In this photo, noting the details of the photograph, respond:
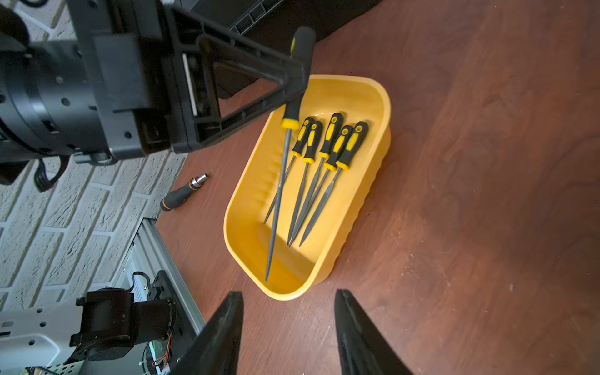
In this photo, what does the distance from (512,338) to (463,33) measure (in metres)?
0.286

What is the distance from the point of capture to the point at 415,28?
0.278 metres

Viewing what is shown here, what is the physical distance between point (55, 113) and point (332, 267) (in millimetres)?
251

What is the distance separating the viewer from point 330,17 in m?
0.340

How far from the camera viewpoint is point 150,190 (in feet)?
1.911

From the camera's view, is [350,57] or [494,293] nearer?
[494,293]

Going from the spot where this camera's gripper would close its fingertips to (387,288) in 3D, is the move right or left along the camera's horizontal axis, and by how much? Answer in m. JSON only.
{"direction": "right", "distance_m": 0.101}

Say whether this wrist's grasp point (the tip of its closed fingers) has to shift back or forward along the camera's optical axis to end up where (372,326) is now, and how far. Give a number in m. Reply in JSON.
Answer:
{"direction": "back", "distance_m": 0.022}

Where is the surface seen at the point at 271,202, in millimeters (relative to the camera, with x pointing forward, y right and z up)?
(340, -30, -27)

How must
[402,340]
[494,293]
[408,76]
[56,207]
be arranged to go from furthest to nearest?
1. [56,207]
2. [408,76]
3. [402,340]
4. [494,293]

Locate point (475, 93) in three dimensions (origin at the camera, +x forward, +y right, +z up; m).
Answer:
(0.219, 0.194, 0.088)

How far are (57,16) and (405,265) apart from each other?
0.678 m

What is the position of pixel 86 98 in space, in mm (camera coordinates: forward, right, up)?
(110, -106, 42)

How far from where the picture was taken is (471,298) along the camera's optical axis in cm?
18.1

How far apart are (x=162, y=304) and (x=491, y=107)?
21.72 inches

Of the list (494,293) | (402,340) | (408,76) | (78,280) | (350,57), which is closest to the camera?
(494,293)

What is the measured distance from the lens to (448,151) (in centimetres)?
22.0

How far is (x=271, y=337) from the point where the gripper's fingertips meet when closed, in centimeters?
23.5

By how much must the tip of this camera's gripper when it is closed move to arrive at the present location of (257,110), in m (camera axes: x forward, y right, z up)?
(0.051, -0.023, 0.099)

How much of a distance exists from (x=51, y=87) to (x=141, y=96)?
44 millimetres

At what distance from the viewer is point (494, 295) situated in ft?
0.571

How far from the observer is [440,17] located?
262 millimetres

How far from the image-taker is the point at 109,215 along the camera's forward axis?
0.538 metres

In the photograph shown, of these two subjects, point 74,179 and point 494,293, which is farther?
point 74,179

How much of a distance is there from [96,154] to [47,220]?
0.537 metres

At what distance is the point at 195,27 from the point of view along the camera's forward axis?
0.412 feet

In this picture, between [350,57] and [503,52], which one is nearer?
[503,52]
